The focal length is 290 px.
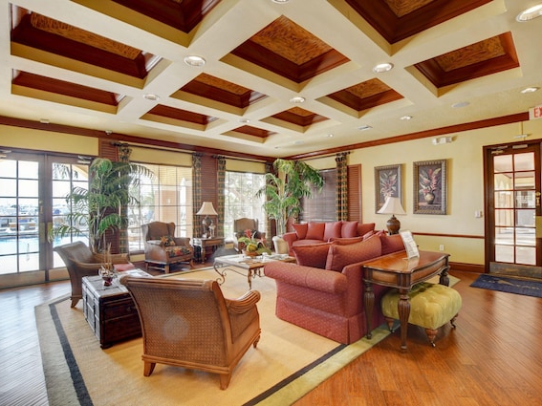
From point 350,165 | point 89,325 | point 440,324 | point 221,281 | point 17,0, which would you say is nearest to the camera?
point 17,0

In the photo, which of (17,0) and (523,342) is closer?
(17,0)

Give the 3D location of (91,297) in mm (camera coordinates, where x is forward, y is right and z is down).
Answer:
(3071, -1858, 981)

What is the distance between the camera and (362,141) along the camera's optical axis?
6.86 m

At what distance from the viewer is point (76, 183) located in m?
5.71

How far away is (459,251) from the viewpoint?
18.2 feet

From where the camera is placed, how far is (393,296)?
292 cm

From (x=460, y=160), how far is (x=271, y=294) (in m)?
4.44

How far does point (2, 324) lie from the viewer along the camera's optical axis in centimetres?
342

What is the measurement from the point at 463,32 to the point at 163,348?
11.8ft

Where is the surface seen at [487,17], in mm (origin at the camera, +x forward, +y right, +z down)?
(2261, 1734, -1487)

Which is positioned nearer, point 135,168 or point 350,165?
point 135,168

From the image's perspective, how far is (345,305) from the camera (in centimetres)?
272

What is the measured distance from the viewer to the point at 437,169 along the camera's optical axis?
227 inches

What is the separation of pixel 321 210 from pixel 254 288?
3.87 m

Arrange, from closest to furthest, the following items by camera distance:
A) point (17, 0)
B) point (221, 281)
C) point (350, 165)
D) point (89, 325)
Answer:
point (17, 0), point (89, 325), point (221, 281), point (350, 165)

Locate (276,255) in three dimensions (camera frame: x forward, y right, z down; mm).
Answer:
(4999, 106, 907)

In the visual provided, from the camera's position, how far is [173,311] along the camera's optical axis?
2.14 metres

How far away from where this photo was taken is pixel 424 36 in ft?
8.57

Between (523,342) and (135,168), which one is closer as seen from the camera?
(523,342)

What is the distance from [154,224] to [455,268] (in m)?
6.23

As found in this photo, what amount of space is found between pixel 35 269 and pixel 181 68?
4647 mm

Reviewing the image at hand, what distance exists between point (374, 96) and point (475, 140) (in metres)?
2.40
